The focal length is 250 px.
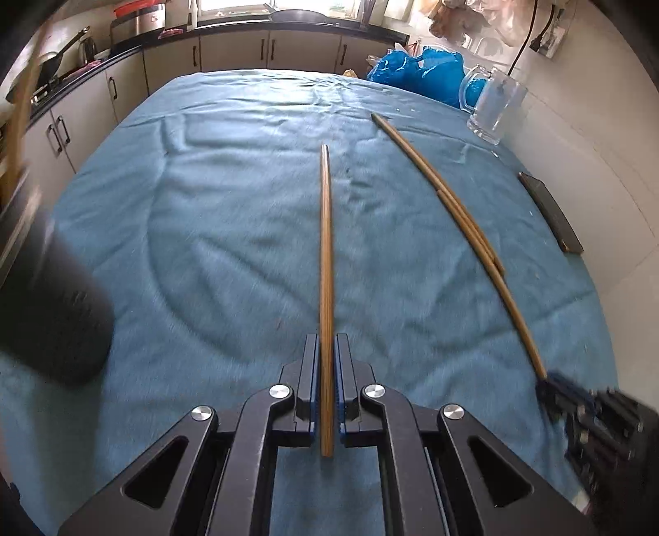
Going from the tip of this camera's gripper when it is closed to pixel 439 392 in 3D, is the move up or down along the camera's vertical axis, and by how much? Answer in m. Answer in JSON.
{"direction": "down", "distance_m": 0.033}

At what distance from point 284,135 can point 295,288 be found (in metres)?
0.173

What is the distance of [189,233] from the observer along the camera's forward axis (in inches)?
5.88

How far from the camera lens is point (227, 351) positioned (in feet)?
0.390

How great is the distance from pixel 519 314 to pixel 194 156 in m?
0.313

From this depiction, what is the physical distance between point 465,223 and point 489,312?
0.273ft

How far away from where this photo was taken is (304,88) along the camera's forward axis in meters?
0.315

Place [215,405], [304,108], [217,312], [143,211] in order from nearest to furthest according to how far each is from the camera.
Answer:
[215,405], [217,312], [143,211], [304,108]

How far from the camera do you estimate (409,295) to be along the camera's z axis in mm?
156

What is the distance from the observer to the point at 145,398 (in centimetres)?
9.4

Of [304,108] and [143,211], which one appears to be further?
[304,108]

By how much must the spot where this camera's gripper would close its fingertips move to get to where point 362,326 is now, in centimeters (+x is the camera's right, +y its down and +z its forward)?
(2.0, -0.6, 0.9)

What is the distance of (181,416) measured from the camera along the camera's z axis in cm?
9.6

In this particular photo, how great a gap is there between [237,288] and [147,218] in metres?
0.097

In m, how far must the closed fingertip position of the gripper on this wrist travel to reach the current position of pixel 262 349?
0.034

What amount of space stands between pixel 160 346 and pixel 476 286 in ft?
0.706

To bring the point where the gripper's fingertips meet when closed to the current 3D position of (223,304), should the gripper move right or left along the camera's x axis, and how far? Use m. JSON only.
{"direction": "left", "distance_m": 0.057}

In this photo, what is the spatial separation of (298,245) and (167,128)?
0.233 metres

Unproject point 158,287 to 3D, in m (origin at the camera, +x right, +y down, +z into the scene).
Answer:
(-0.100, 0.007, 0.127)

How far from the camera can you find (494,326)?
15.6 cm

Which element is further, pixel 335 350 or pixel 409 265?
pixel 409 265

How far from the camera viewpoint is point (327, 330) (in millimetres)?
132

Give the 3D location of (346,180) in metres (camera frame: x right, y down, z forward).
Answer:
(0.016, -0.081, 0.203)

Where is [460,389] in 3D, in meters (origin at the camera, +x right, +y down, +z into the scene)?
(0.081, 0.069, 0.128)

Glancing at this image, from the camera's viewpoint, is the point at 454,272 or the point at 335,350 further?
the point at 454,272

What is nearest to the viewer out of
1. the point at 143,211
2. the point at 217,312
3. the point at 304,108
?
the point at 217,312

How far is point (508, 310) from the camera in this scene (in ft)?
0.544
